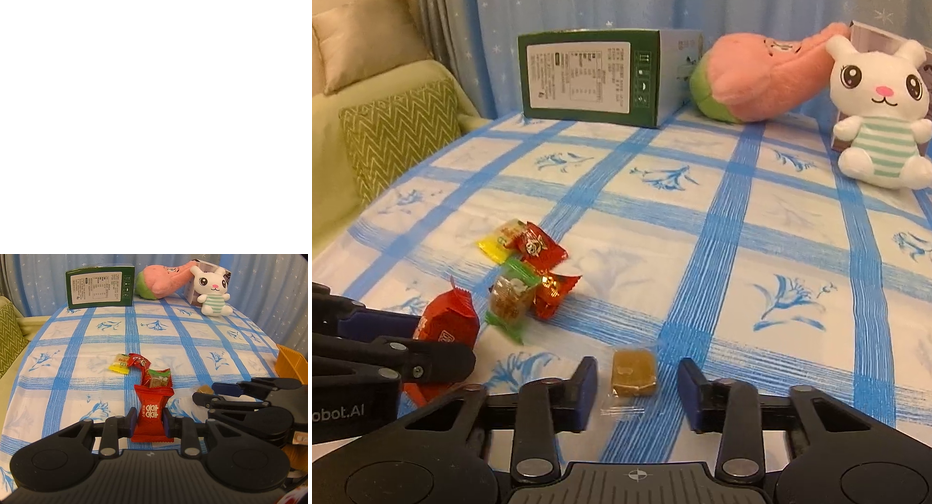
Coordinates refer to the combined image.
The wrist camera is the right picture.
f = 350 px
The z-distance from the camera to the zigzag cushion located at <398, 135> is 0.866m.
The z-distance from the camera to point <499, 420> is 0.082m.
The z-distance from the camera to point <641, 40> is 0.357m.
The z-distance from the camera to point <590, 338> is 0.185m.
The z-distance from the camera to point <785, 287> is 0.208m.
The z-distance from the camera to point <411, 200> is 0.313m.
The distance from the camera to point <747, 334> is 0.183m.
